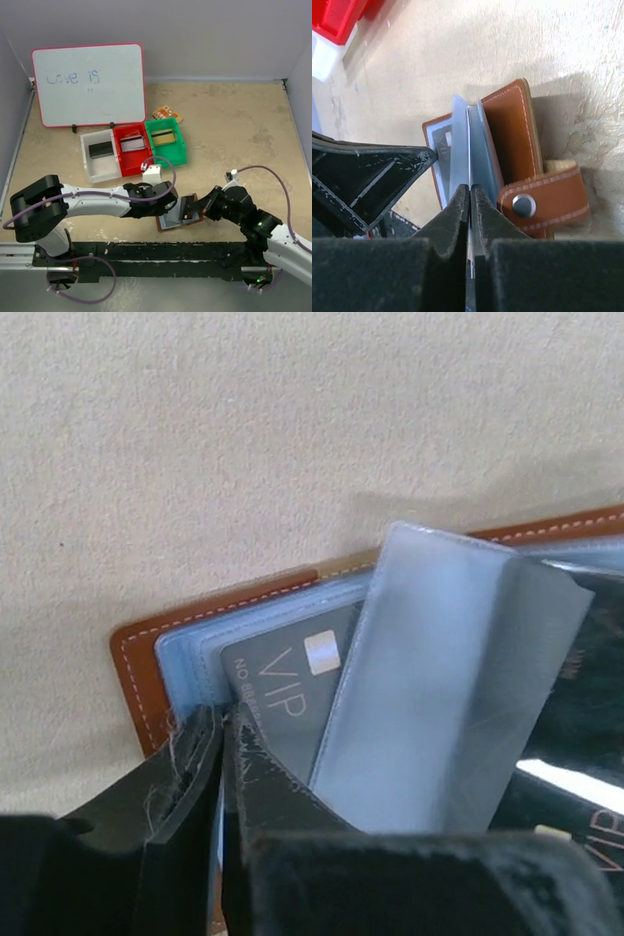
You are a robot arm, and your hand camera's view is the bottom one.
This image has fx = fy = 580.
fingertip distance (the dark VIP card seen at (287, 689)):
2.0 centimetres
